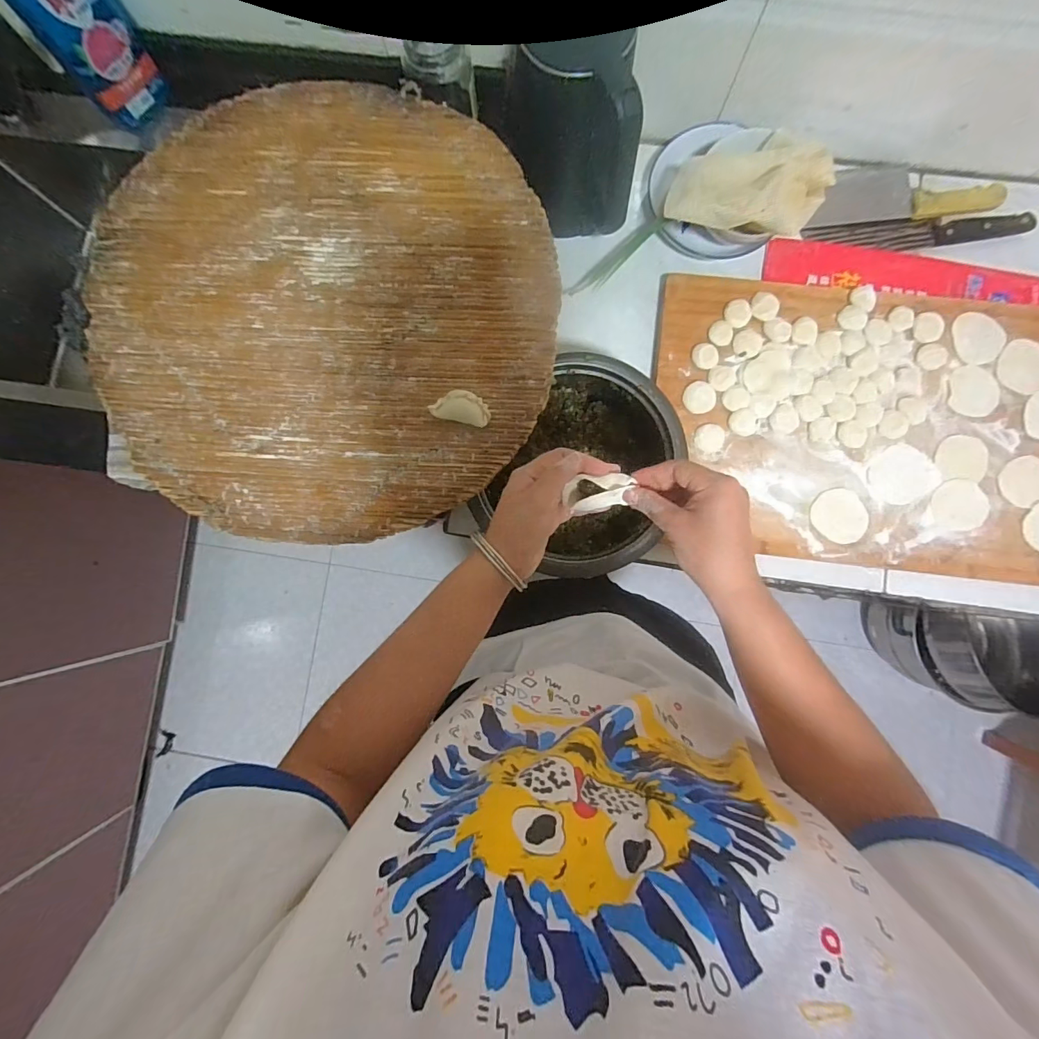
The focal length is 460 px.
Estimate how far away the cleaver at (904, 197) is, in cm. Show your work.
Opposite edges: (818, 207), (1006, 192)
Physical size ≈ 26.2 cm
Apparent size = √((1006 - 818)² + (207 - 192)²) = 189 px
Depth = focal length · physical size / apparent size = 460 · 26.2 / 189 = 63.8 cm
